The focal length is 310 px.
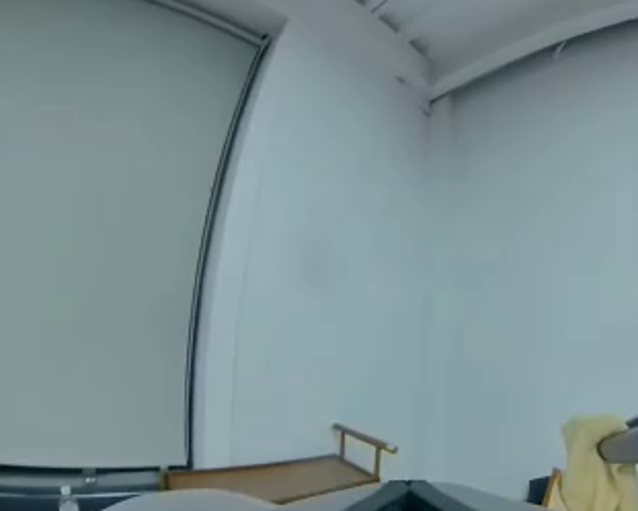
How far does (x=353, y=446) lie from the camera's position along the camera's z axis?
44.48 inches

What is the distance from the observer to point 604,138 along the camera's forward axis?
0.990 metres

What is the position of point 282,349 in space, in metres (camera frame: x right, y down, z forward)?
(-0.147, 0.347, 1.143)

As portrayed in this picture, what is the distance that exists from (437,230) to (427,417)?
3.381 ft

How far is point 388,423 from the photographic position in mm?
1307

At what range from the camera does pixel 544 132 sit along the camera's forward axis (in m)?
1.249

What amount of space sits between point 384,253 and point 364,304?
286 millimetres

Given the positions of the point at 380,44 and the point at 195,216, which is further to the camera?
the point at 380,44

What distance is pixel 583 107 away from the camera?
109.7 centimetres

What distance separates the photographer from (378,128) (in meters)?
1.617

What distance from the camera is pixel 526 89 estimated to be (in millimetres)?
1397

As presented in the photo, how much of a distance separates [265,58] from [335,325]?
4.151 feet

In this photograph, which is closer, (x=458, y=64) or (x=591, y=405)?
(x=591, y=405)

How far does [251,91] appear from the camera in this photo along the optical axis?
4.571ft

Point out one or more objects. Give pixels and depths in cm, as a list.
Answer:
- cloth [587,468]: 18.5 cm

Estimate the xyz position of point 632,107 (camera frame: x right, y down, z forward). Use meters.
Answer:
(1.265, -0.747, 0.894)

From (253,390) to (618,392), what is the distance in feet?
4.457

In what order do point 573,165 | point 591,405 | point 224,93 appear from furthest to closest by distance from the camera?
point 224,93, point 573,165, point 591,405
